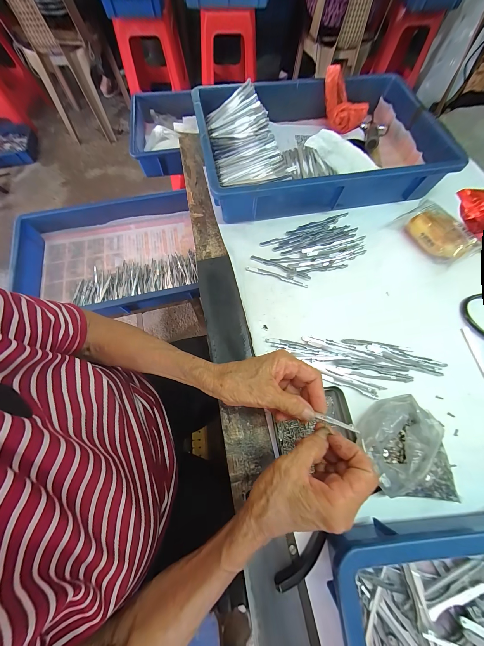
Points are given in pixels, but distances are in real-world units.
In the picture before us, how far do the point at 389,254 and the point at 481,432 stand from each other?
280 millimetres

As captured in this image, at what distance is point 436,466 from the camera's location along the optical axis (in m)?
0.257

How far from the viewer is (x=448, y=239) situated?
35.2cm

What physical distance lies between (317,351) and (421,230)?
0.275m

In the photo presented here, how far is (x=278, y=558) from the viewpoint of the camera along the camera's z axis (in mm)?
236

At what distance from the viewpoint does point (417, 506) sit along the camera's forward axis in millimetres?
257

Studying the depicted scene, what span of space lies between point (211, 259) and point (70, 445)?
288 mm

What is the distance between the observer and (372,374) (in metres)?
0.308

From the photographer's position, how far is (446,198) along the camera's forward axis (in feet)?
1.409

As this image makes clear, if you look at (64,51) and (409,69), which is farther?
(64,51)

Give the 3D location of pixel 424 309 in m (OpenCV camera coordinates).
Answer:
(0.285, -0.021, 0.350)

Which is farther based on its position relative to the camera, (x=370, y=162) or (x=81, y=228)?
(x=81, y=228)

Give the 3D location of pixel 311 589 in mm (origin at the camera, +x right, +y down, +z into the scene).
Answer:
(70, 268, 225)

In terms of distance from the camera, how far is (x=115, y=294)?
1.769 feet

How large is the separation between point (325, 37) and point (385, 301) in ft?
4.864

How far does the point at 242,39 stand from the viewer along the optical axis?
1128 millimetres

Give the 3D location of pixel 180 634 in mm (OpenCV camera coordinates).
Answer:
(-51, 261, 188)

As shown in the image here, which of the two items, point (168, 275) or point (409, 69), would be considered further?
point (409, 69)

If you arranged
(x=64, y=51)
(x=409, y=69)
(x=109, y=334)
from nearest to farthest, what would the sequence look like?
(x=109, y=334) < (x=409, y=69) < (x=64, y=51)

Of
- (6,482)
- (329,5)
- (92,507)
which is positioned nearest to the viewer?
(6,482)

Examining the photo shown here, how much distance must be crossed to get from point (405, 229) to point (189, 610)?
1.868 feet

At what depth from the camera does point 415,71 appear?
1.405m

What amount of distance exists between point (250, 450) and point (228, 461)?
0.029 metres
